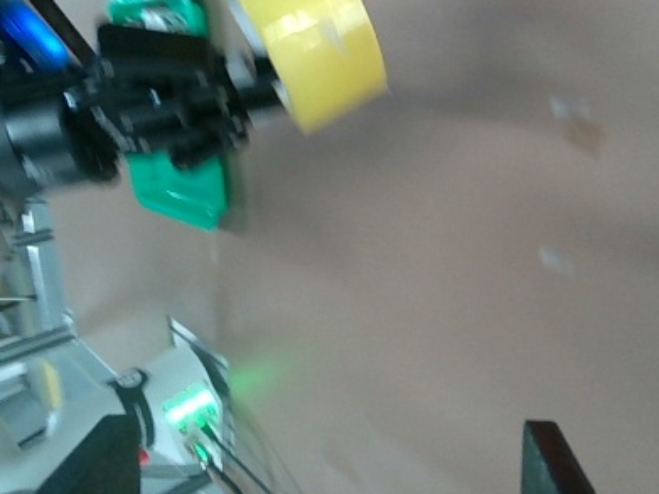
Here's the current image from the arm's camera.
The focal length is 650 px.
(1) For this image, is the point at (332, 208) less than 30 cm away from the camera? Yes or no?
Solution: No
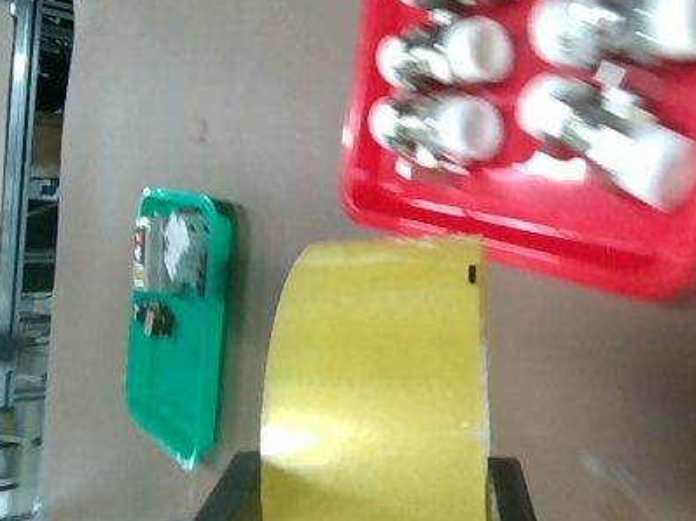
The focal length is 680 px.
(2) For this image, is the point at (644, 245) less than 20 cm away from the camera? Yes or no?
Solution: No
